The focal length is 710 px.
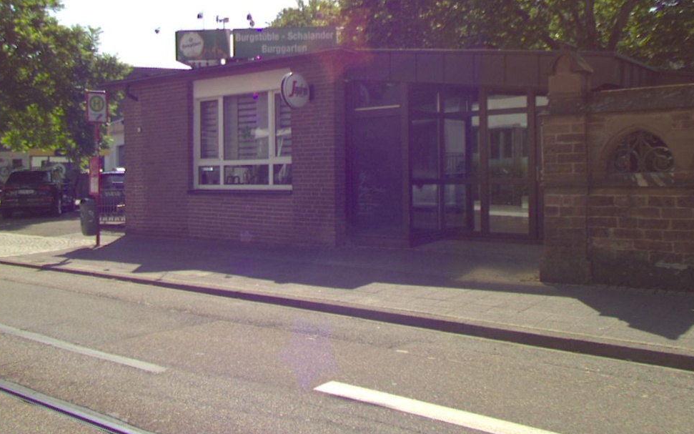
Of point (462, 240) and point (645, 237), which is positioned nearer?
point (645, 237)

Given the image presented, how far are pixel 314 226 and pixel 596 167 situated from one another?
518cm

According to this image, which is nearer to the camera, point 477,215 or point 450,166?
point 450,166

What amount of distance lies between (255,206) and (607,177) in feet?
21.5

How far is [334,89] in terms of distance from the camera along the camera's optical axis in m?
12.4

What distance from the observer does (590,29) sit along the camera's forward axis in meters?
29.2

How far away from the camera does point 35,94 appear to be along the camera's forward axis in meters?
22.6

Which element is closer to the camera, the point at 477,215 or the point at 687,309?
the point at 687,309

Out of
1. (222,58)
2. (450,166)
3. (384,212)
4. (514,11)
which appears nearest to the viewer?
(384,212)

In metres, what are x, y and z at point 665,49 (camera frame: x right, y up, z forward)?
(12.34, 6.45, 29.72)

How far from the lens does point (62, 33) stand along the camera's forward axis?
2299 centimetres

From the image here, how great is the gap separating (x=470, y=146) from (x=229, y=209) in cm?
477

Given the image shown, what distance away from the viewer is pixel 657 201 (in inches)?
343

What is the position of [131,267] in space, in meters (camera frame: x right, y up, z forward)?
(-3.51, -0.82, 11.36)

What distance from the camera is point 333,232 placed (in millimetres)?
12548

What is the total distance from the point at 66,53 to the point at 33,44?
209cm

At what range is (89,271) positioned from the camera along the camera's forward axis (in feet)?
35.9

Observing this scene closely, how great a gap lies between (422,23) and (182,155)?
10836mm

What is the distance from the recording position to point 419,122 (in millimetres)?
12631

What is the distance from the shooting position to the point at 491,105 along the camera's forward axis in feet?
41.6

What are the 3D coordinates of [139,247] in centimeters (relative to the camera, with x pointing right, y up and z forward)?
(-420, -62, 1407)

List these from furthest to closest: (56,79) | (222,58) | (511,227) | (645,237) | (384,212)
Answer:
(56,79), (511,227), (222,58), (384,212), (645,237)

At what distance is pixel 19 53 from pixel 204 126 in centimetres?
1063
